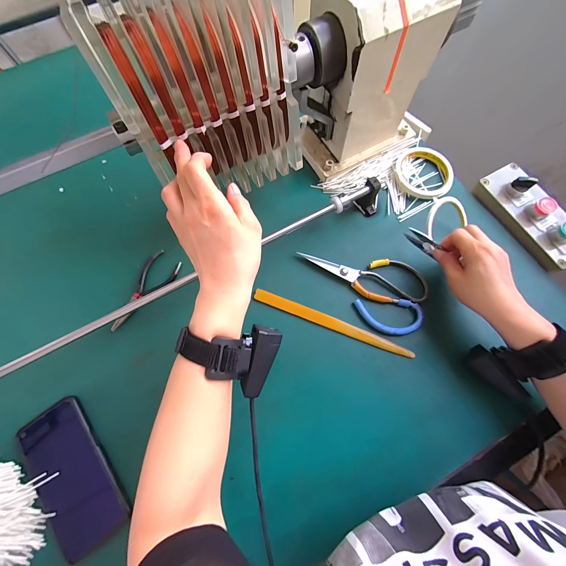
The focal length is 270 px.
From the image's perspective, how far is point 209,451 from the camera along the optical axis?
229mm

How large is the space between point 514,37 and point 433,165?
31.04 inches

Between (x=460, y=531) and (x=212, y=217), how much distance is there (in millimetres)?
320

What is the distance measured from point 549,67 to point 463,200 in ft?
2.311

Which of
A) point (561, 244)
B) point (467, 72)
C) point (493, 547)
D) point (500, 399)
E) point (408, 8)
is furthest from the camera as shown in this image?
point (467, 72)

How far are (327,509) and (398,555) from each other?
0.136 m

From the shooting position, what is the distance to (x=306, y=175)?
1.495 ft

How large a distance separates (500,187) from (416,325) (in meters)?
0.264

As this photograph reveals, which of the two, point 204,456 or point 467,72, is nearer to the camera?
point 204,456

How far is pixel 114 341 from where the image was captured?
1.239ft

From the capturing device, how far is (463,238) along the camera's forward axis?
1.068 ft

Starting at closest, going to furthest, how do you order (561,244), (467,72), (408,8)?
(408,8) < (561,244) < (467,72)

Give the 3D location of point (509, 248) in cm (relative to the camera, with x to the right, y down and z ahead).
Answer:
(35.9, -5.5, 43.2)

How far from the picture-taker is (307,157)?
1.485ft

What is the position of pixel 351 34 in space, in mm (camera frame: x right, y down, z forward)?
(71, -258, 283)

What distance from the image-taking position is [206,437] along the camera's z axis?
227 millimetres

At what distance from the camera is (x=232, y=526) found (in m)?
0.303

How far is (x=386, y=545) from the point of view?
0.734 ft

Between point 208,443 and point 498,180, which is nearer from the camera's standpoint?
point 208,443

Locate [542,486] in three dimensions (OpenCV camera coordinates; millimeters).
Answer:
(715, 561, 753)

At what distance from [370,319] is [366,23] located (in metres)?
0.326

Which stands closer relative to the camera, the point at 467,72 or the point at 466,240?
the point at 466,240

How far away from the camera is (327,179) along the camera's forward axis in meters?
0.442
